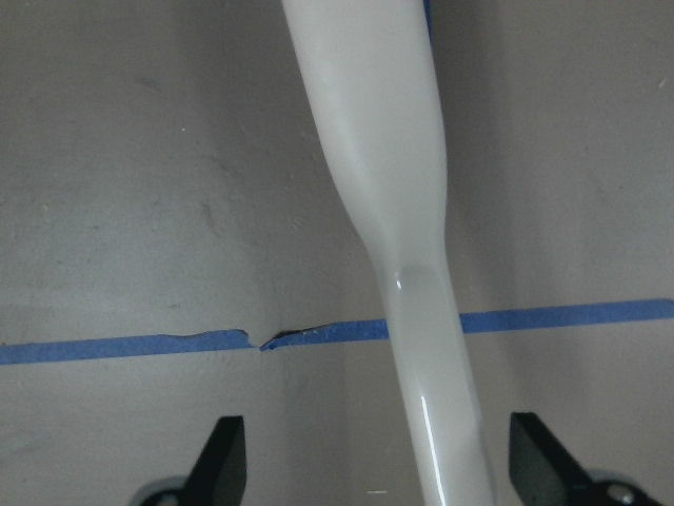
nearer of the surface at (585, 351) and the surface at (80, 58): the surface at (80, 58)
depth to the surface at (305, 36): 13.7 cm
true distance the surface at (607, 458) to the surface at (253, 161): 22.0 cm
